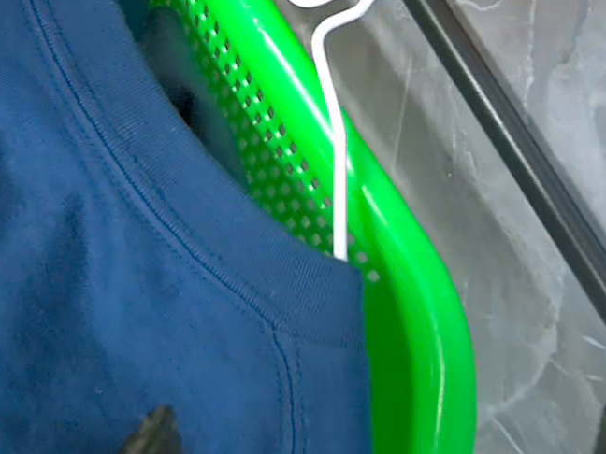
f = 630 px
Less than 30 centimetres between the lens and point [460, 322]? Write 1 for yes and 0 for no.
1
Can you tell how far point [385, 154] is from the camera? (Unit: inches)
Its depth is about 12.6 inches.
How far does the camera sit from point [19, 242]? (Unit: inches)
The camera is 7.5 inches from point [19, 242].
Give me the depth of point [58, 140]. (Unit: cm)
Maybe 19.9 centimetres.
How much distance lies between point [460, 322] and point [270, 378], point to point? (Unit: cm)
My estimate is 6.3 centimetres.
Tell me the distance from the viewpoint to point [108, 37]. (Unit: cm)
20.0 centimetres or so.
